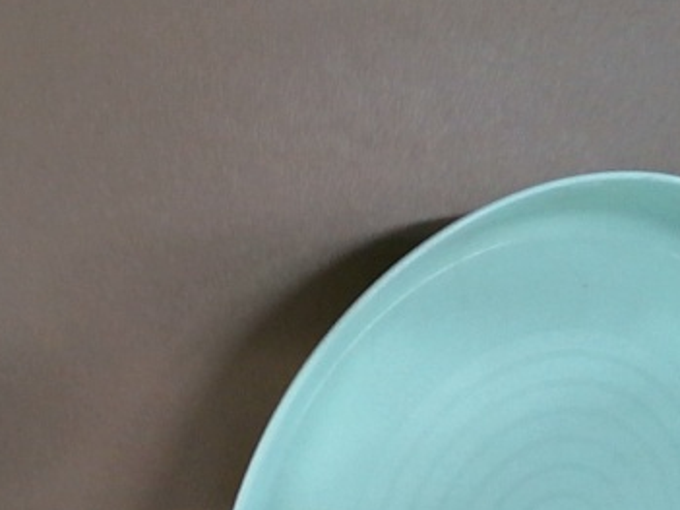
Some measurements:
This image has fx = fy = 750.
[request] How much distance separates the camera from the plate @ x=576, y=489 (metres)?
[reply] approximately 0.180 metres
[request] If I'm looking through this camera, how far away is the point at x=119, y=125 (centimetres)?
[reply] approximately 16.3 centimetres
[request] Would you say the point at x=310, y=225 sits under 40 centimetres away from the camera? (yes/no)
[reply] yes
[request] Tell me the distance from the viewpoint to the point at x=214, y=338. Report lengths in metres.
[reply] approximately 0.167 metres
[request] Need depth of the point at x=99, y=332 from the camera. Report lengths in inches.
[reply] approximately 6.3 inches
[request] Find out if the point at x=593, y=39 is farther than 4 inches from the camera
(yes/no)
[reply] yes
